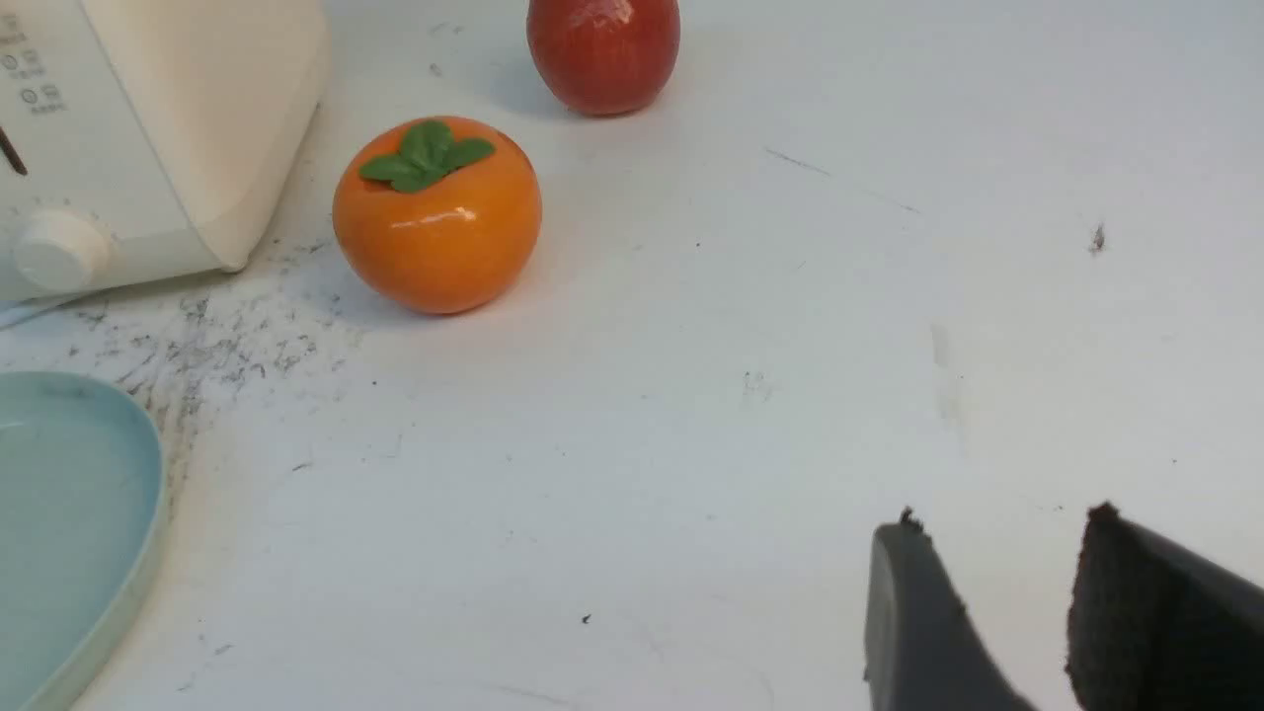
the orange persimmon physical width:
7.9 cm
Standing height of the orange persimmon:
5.9 cm
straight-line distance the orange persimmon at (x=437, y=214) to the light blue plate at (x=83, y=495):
15.6 cm
